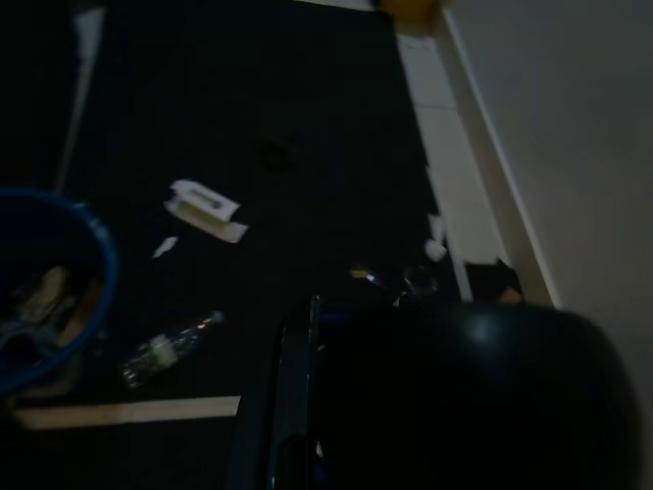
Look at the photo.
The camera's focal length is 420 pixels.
The surface at (316, 232) and the surface at (114, 458) are 54 cm apart.
The surface at (332, 190) sits 97 cm from the camera.
The actual distance between the surface at (116, 62) and the surface at (636, 124) is close to 109 cm.
Comparing the surface at (98, 352) and the surface at (316, 232), the more distant object is the surface at (316, 232).
In this image, the surface at (116, 62) is behind the surface at (636, 124) by roughly 31 cm.
The surface at (98, 352) and the surface at (332, 190) are 57 cm apart.
